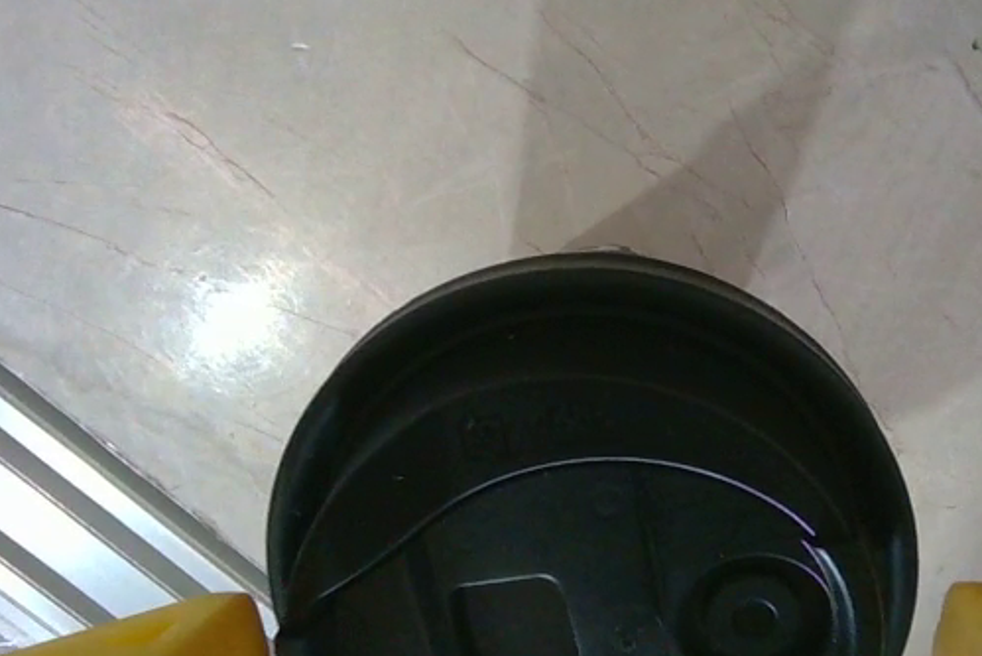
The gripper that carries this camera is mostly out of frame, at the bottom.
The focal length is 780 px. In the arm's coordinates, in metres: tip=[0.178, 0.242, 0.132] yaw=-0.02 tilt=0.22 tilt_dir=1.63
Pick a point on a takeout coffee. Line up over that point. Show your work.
Takeout coffee: pixel (595, 517)
Going straight down, the gripper lands at: (597, 633)
Offset right in the image: about 0.000 m
Offset up in the image: about 0.016 m
Image right, in the arm's axes = (cos(yaw), sin(yaw)) = (cos(-0.02), sin(-0.02)) = (1.000, -0.020)
Image up, in the arm's axes = (-sin(yaw), cos(yaw)) = (0.020, 1.000)
Move = offset right * image right + offset up * image up = 0.000 * (1.000, -0.020) + 0.016 * (0.020, 1.000) = (0.000, 0.016) m
Target = tip + move = (0.178, 0.242) + (0.000, 0.016) = (0.178, 0.258) m
Distance to move = sqrt(0.000^2 + 0.016^2) = 0.016 m
Already lined up (within 0.02 m)? 0.016 < 0.02, so yes
